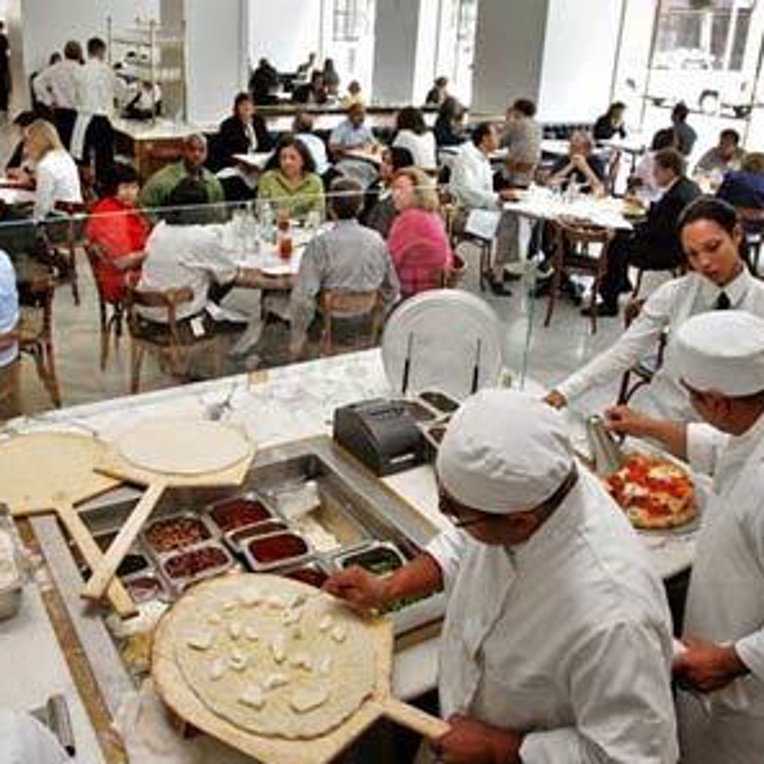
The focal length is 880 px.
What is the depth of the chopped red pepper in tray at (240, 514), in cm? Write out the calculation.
Endpoints: (210, 520), (268, 506)
Real span ≈ 14.1 cm
Span in the image = √((268 - 210)² + (520 - 506)²) = 60 px
Depth = focal length × real span / span in the image = 880 × 14.1 / 60 = 206.8 cm
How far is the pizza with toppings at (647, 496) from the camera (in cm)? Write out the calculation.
Endpoints: (609, 490), (696, 491)
Real span ≈ 21.2 cm
Span in the image = √((696 - 609)² + (491 - 490)²) = 87 px
Depth = focal length × real span / span in the image = 880 × 21.2 / 87 = 214.4 cm
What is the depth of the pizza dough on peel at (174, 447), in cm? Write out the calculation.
Endpoints: (110, 447), (254, 447)
Real span ≈ 35.7 cm
Span in the image = 254 - 110 = 144 px
Depth = focal length × real span / span in the image = 880 × 35.7 / 144 = 218.2 cm
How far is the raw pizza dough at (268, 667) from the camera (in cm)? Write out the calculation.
Endpoints: (156, 643), (376, 643)
Real span ≈ 38.6 cm
Span in the image = 376 - 156 = 220 px
Depth = focal length × real span / span in the image = 880 × 38.6 / 220 = 154.4 cm
